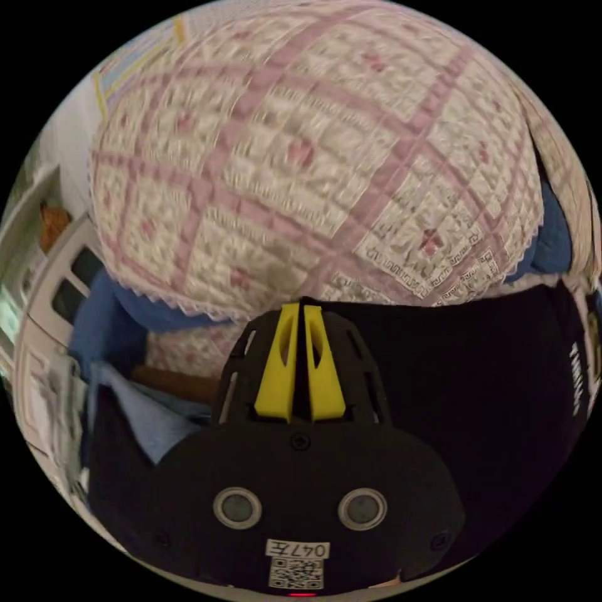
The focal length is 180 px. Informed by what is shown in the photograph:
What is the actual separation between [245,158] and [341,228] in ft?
0.520

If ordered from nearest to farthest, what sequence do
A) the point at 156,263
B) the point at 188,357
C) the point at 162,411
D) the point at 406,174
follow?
the point at 406,174 < the point at 162,411 < the point at 156,263 < the point at 188,357

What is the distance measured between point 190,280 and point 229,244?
104 millimetres

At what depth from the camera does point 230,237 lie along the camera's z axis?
23.1 centimetres

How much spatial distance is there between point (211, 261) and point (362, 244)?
0.225 meters

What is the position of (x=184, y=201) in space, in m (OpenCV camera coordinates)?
(-0.184, -0.162, 0.210)

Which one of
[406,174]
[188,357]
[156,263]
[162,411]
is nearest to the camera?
[406,174]

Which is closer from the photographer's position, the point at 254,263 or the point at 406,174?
the point at 406,174

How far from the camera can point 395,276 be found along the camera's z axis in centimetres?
24.9

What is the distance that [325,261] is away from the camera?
24.0 cm

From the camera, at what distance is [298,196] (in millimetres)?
195

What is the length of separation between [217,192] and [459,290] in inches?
17.21

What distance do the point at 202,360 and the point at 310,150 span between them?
19.82 inches

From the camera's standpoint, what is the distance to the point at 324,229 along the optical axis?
0.214 m

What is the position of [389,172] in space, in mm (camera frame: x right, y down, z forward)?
(107, -163, 163)

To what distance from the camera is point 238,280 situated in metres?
0.264

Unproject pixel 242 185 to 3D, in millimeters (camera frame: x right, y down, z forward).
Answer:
(-78, -158, 194)

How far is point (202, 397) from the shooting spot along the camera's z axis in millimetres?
313

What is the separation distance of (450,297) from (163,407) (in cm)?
54.8

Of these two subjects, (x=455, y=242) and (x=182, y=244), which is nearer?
(x=455, y=242)

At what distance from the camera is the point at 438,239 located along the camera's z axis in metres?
0.202

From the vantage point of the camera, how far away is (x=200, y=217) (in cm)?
22.0

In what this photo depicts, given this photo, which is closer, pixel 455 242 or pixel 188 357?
pixel 455 242
